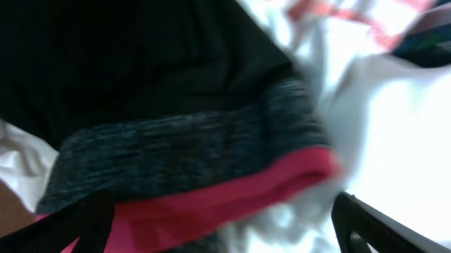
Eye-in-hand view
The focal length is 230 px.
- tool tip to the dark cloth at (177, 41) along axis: 8.2 centimeters
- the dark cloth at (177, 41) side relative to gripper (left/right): Left
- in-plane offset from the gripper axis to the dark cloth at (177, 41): Left: 2.9 centimeters and up: 5.9 centimeters
